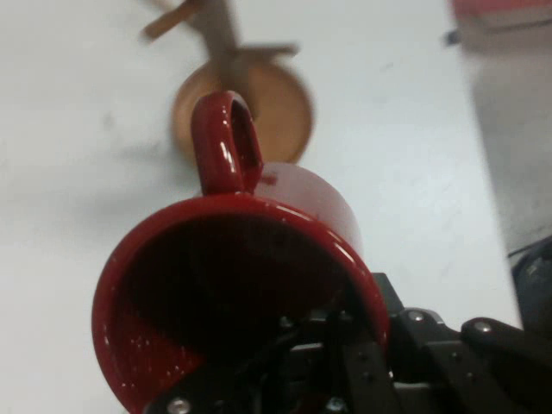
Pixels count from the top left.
For this photo, is the surface at 138,75 or the surface at 523,160 closer to the camera?
The surface at 138,75
is the surface at 511,186 closer than 200 cm to the camera
Yep
How far from the camera would you say the surface at 500,276 is (cm)?
Roughly 49.6 cm
Estimate the true distance between the surface at 500,276 and the surface at 523,160. In cm, please.
Roughly 76.4 cm
